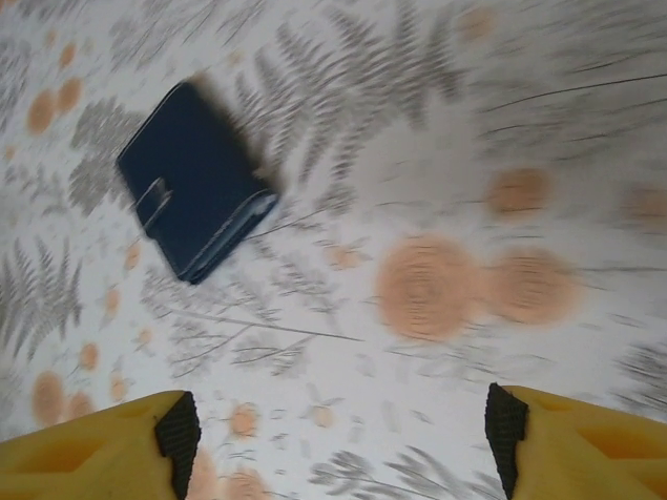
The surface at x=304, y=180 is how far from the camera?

216 millimeters

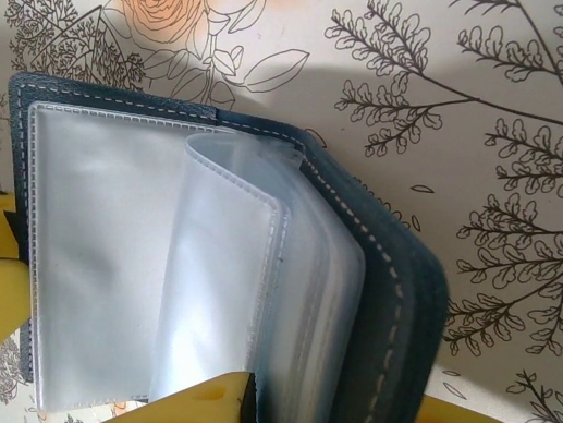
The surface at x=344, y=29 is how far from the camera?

98 millimeters

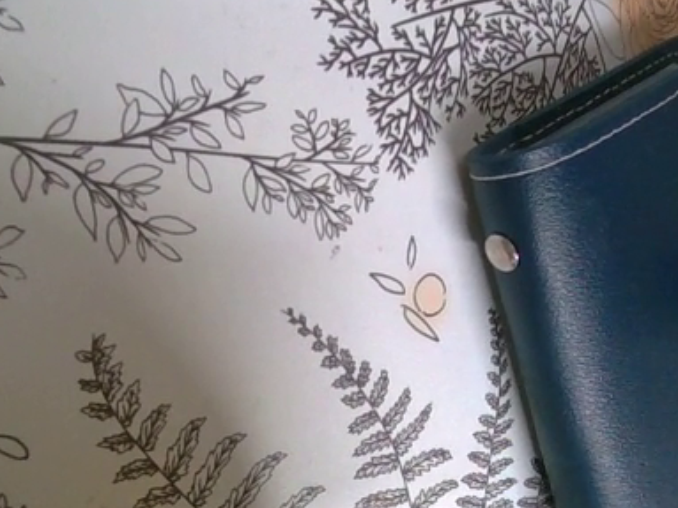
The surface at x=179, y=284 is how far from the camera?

90 millimeters

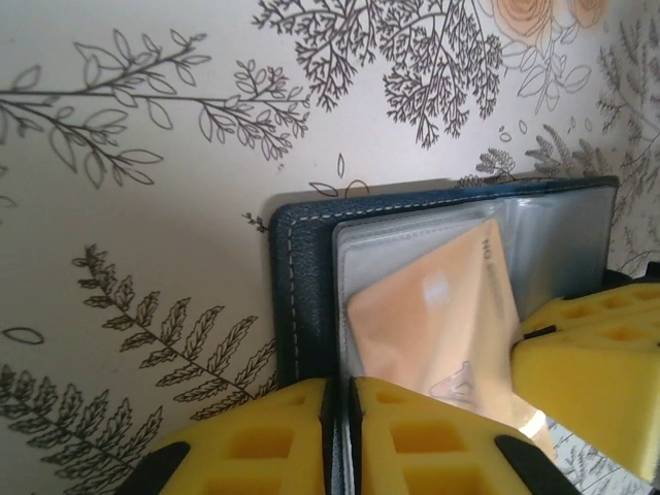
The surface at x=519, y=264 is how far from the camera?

132 millimeters

